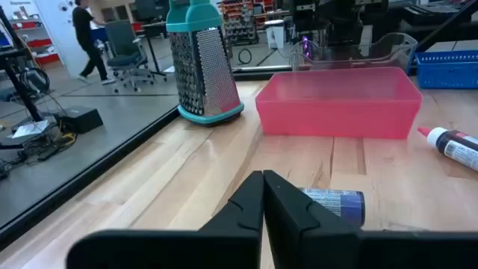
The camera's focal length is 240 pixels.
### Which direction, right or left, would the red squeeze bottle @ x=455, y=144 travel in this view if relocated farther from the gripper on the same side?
Right.

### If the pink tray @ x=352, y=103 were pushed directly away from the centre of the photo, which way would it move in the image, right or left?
Right.

